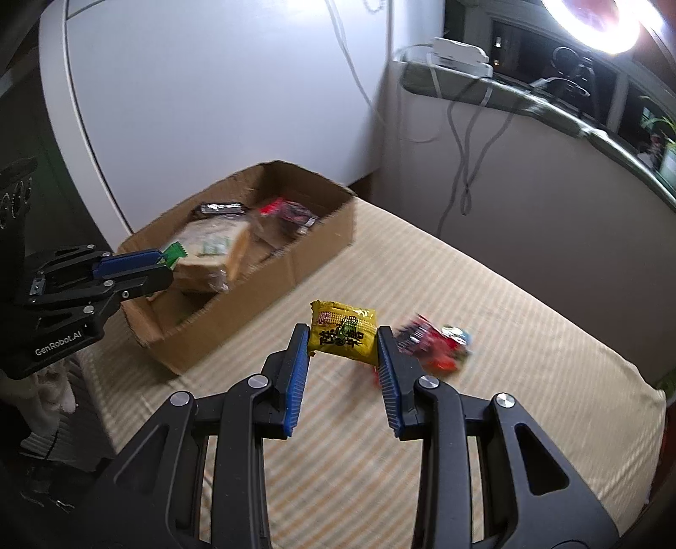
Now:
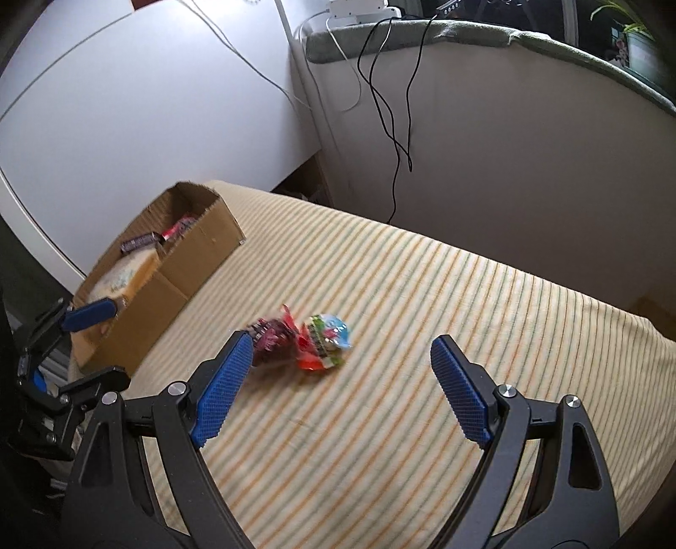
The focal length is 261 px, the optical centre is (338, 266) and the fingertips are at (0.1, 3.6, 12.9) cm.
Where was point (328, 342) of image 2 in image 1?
[462, 348]
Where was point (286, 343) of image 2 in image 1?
[436, 345]
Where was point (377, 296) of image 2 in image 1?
[481, 318]
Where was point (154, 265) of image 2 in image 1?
[251, 240]
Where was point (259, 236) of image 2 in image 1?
[370, 243]
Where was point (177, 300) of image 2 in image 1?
[284, 285]
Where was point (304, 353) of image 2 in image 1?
[444, 355]
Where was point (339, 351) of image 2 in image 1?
[465, 357]
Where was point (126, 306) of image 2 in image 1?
[232, 279]
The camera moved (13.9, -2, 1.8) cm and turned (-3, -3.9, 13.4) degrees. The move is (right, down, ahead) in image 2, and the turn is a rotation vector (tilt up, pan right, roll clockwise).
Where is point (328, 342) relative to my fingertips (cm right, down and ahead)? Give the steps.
Match in image 1: (462, 348)
Lens distortion: too large to triangulate
Estimated depth ≈ 17.6 cm
Right of the camera ≈ -0.7 cm
Down from the camera ≈ 5.3 cm
Offset = (right, down, depth) - fingertips = (-0.7, 5.3, 17.6) - (0.1, 3.6, 12.9) = (-0.8, 1.7, 4.7) cm
Between the fingers? no
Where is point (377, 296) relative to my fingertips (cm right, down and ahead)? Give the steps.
Match in image 1: (481, 318)
Lens distortion: too large to triangulate
Estimated depth ≈ 20.9 cm
Right of the camera = (x - centre x) × depth / focal length = (377 - 338) × 20.9 / 261 = 3.1 cm
Down from the camera = (y - centre y) × depth / focal length = (296 - 266) × 20.9 / 261 = 2.4 cm
Offset = (right, down, depth) - fingertips = (3.1, 2.4, 20.9) - (0.1, 3.6, 12.9) = (3.0, -1.2, 8.0) cm
Between the fingers? no
